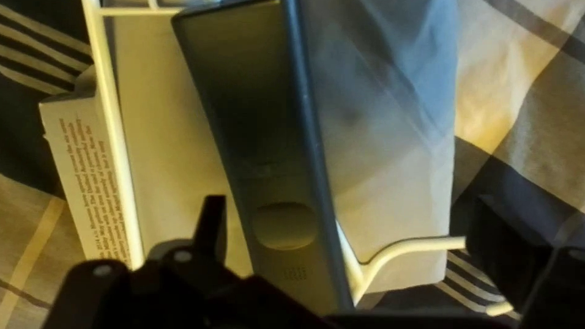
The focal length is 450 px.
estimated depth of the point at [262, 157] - 21 centimeters
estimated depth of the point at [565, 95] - 29 centimeters
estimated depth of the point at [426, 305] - 33 centimeters
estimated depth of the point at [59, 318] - 9 centimeters
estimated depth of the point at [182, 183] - 22 centimeters
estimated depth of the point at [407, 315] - 10 centimeters
